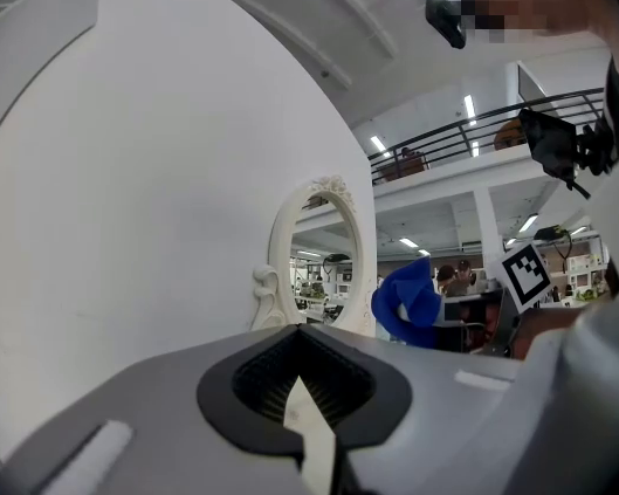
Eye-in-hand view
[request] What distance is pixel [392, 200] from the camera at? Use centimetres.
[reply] It's roughly 286.0 centimetres from the lens.
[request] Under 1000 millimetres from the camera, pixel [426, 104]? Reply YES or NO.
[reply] NO.
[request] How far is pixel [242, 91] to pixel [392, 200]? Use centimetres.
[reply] They're about 290.2 centimetres apart.
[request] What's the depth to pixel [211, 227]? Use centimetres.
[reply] About 42.5 centimetres.
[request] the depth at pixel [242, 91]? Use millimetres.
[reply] I'd estimate 504 millimetres.
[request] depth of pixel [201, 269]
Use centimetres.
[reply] 40.0 centimetres.
